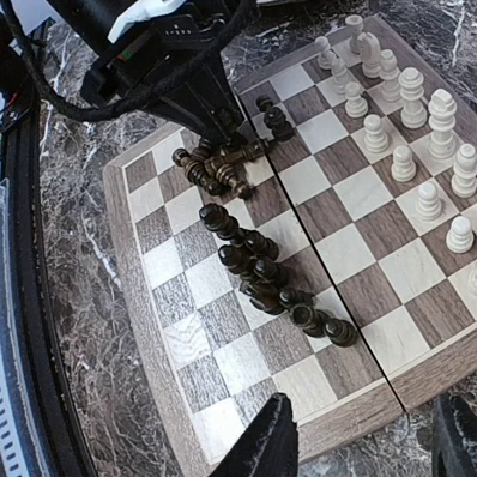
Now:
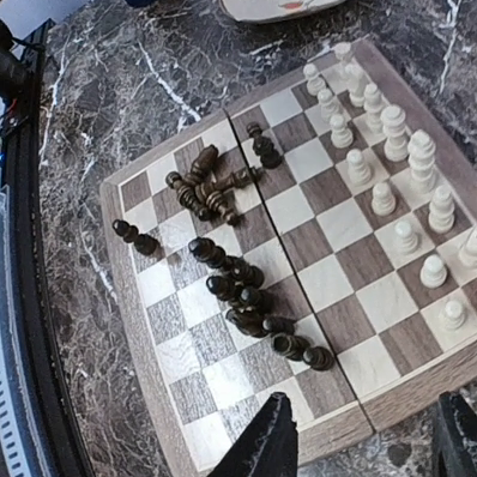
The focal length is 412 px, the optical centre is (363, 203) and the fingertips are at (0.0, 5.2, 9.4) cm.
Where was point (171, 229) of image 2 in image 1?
[179, 207]
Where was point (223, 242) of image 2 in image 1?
[235, 214]
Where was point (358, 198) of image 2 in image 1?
[377, 166]
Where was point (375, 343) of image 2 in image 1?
[402, 314]
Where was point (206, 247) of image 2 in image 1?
[218, 214]
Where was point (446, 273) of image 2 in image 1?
[473, 238]
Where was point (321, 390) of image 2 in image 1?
[345, 367]
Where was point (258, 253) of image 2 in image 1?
[272, 226]
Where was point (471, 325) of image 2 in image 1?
out of view
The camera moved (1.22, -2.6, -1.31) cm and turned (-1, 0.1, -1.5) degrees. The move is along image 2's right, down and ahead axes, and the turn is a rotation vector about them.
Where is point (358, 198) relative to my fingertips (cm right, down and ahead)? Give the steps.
Match in image 1: (377, 166)
Lens distortion: small
Without the rotation = (377, 166) rotated by (1, -0.1, 1.5) degrees = (377, 159)
Parallax in y = 159 − 198 = -39 px
Pixels from centre = 159 − 203 = -44 px
Depth = (focal length × move down − pixels from centre × move ahead) / parallax = (412 × (-2.6) − (-44) × (-1.31)) / (-39) = (-1071.2 − 57.64) / (-39) = -1128.84 / (-39) = 28.9 cm
Right of the camera = (x − centre x) × depth / focal length = (358 − 363) × 28.9 / 412 = -0.4 cm
Down from the camera = (y − centre y) × depth / focal length = (198 − 203) × 28.9 / 412 = -0.4 cm
Offset = (right, down, depth) − fingertips = (-0.4, -0.4, 28.9) − (0.0, 5.2, 9.4) = (-0.4, -5.6, 19.5) cm
Between the fingers? no
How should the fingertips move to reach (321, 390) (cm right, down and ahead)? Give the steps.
Match in image 1: (345, 367)
Lens distortion: too large to triangulate
Depth by eye ≈ 23.3 cm
Right of the camera ≈ -2.5 cm
Down from the camera ≈ 11.4 cm
Offset = (right, down, depth) − fingertips = (-2.5, 11.4, 23.3) − (0.0, 5.2, 9.4) = (-2.5, 6.2, 13.9) cm
Between the fingers? no
